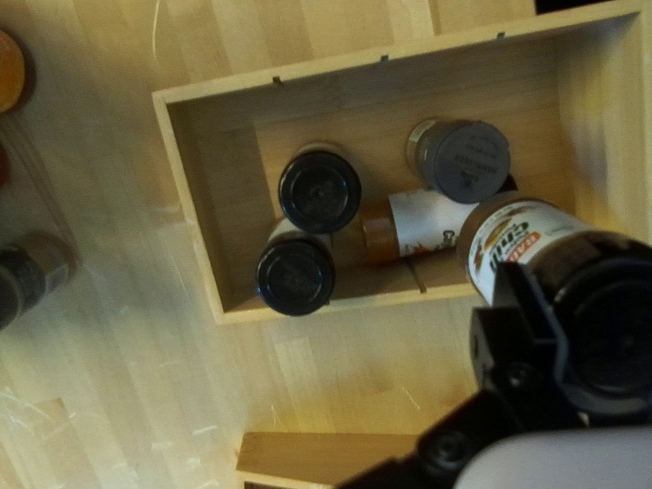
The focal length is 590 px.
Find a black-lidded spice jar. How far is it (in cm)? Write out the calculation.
Pixel: (296, 267)
Edge pixels: (280, 312), (313, 234)
Size in pixels = √((313 − 280)² + (312 − 234)²) = 85 px
Physical size ≈ 4.7 cm
Depth = focal length × physical size / size in pixels = 590 × 4.7 / 85 = 32.6 cm
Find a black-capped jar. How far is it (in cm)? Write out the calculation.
Pixel: (318, 181)
Edge pixels: (290, 161), (352, 219)
Size in pixels = √((352 − 290)² + (219 − 161)²) = 85 px
Physical size ≈ 4.4 cm
Depth = focal length × physical size / size in pixels = 590 × 4.4 / 85 = 30.5 cm
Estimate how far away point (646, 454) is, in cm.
8.7
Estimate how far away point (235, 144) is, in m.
0.404
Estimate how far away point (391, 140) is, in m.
0.414
